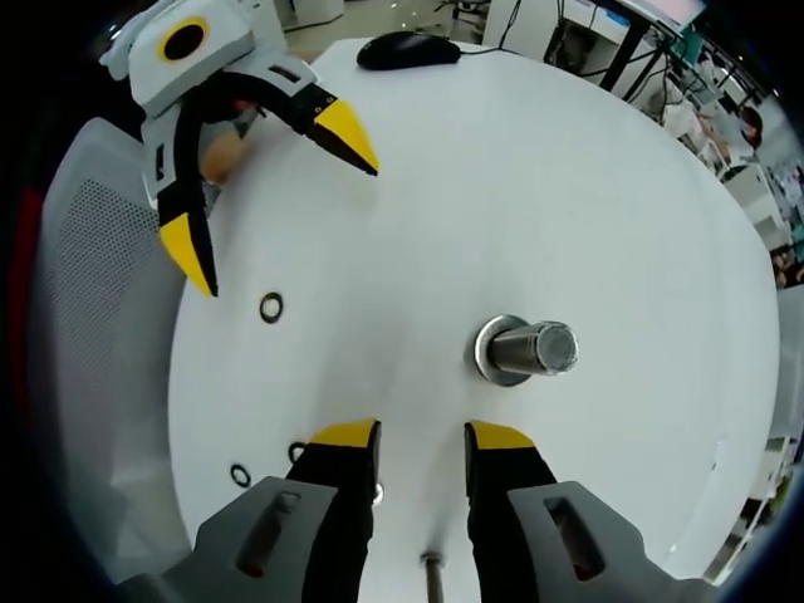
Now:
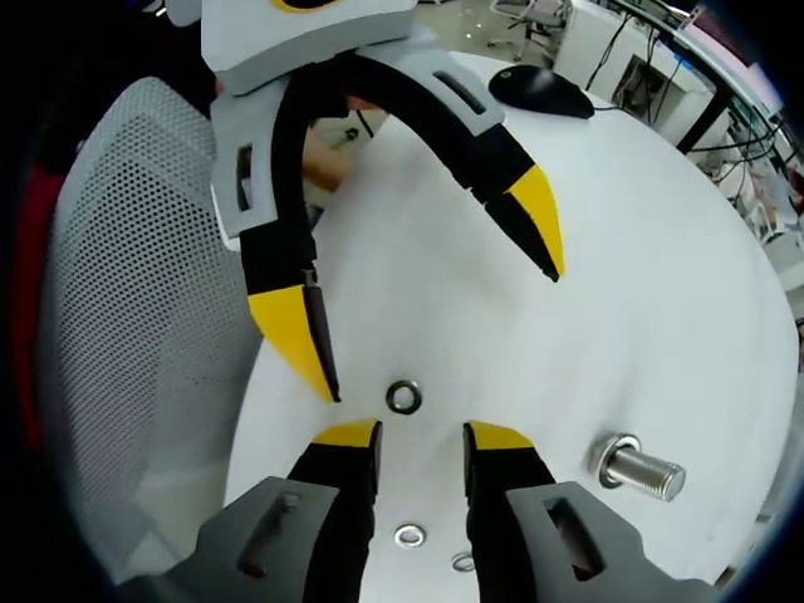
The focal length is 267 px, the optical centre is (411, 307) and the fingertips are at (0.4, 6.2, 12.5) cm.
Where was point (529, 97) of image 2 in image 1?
[394, 58]
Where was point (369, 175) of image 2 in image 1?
[256, 147]
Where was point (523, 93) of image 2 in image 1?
[388, 57]
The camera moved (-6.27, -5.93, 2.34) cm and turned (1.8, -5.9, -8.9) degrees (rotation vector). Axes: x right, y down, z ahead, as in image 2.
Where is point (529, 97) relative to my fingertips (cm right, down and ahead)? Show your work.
In image 1: (394, 58)
Lens distortion: too large to triangulate
Estimated depth ≈ 16.3 cm
Right of the camera ≈ 10.4 cm
Down from the camera ≈ -18.5 cm
Offset = (right, down, depth) - fingertips = (10.4, -18.5, 16.3) - (0.4, 6.2, 12.5) = (10.0, -24.7, 3.8) cm
Between the fingers? no
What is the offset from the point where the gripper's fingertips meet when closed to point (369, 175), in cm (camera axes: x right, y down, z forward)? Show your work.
In image 1: (256, 147)
Lens distortion: too large to triangulate
Estimated depth ≈ 16.9 cm
Right of the camera ≈ -2.9 cm
Down from the camera ≈ -9.2 cm
Offset = (right, down, depth) - fingertips = (-2.9, -9.2, 16.9) - (0.4, 6.2, 12.5) = (-3.3, -15.4, 4.4) cm
Between the fingers? no
